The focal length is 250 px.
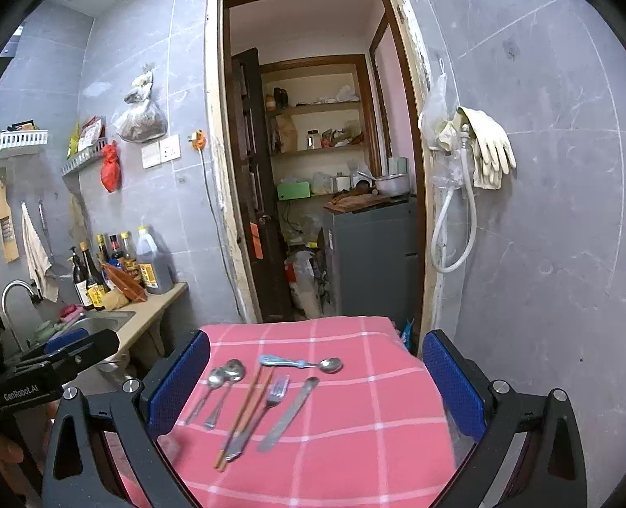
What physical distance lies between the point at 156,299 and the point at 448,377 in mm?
911

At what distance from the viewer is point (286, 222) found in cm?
213.2

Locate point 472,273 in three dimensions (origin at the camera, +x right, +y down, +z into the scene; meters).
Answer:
(0.563, 0.065, 0.766)

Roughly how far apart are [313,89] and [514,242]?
6.420 ft

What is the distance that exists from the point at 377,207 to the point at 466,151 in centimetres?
62.6

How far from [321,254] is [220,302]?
3.555 ft

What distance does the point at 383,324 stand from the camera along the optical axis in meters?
0.515

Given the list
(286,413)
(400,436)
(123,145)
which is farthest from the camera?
(123,145)

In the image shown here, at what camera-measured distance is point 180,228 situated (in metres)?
0.818

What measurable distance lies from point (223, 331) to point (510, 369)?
0.807 m

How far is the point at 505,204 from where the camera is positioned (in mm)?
541

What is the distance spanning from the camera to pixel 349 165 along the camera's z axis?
198.4cm

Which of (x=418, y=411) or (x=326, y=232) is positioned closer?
(x=418, y=411)

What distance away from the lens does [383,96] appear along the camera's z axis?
1.546 m

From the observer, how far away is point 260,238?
1642 millimetres

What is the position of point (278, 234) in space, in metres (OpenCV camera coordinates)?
(-0.234, -0.136, 1.728)

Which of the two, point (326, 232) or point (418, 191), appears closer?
point (418, 191)

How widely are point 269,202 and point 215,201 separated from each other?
86.0 cm

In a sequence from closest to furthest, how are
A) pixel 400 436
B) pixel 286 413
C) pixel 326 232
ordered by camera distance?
1. pixel 400 436
2. pixel 286 413
3. pixel 326 232

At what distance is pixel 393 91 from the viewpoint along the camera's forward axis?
1.306 meters

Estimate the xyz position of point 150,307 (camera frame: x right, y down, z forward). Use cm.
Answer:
(-53.9, 17.4, 70.2)

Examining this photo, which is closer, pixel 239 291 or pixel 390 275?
pixel 239 291

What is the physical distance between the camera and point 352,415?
0.303m
